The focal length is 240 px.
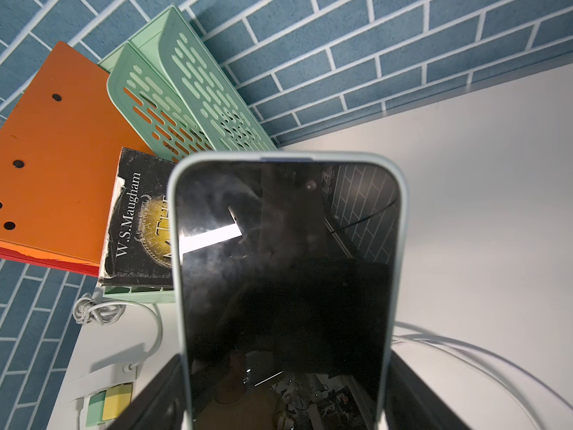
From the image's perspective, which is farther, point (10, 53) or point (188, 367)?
point (10, 53)

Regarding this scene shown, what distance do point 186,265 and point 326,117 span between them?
0.45 meters

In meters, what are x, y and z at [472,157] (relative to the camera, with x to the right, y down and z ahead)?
(0.257, -0.073, 0.348)

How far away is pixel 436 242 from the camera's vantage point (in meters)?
0.32

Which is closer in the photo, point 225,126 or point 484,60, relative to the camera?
point 225,126

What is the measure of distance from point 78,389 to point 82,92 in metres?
0.47

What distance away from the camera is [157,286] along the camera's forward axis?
0.29m

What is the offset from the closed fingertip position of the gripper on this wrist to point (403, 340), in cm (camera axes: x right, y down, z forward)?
(14.3, 8.7, 19.7)

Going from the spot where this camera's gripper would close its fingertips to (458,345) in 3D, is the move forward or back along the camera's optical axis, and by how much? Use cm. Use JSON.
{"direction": "forward", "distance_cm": 17.7}

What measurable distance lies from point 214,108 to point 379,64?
0.26m

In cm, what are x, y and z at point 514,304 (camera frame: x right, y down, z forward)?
(24.6, 9.1, 26.7)

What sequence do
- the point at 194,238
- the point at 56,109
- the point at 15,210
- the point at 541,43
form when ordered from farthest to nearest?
the point at 541,43 > the point at 56,109 > the point at 15,210 > the point at 194,238

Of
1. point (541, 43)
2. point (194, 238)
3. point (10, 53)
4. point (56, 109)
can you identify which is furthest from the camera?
point (10, 53)

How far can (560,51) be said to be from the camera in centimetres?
34.7

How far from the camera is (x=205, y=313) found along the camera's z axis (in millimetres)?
79

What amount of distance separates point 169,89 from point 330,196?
361 millimetres

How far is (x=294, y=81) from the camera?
16.15 inches

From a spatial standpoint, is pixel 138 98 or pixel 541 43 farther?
pixel 541 43

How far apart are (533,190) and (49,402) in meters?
0.98

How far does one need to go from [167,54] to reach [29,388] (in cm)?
72.5

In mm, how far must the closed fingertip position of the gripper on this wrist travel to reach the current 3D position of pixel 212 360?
27

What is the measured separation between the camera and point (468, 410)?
0.25m

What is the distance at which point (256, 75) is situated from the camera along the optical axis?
0.40 m

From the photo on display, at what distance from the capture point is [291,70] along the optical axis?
394 mm

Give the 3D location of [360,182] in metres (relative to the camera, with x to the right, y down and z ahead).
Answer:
(0.023, -0.009, 0.077)

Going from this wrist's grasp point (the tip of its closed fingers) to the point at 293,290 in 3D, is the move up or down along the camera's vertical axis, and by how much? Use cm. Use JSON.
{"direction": "up", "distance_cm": 2.9}

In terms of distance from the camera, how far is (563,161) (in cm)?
30.4
